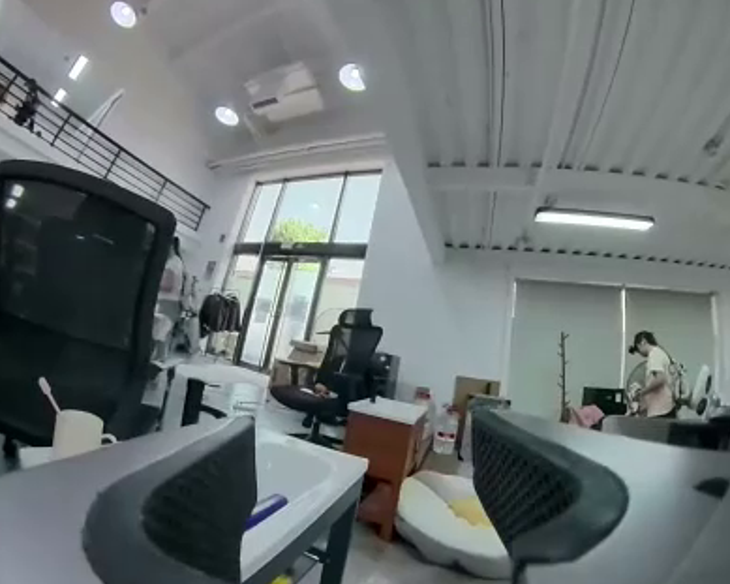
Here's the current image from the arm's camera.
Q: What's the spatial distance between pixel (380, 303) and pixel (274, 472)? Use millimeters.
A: About 3663 mm.
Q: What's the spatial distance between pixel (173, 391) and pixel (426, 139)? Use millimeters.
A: About 2350 mm.
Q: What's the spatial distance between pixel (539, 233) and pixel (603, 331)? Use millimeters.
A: About 1735 mm.
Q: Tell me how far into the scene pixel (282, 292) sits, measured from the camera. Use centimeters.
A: About 515.1 cm.
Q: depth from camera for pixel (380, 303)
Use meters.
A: About 4.253 m.
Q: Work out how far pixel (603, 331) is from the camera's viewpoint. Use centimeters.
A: About 328.4 cm.
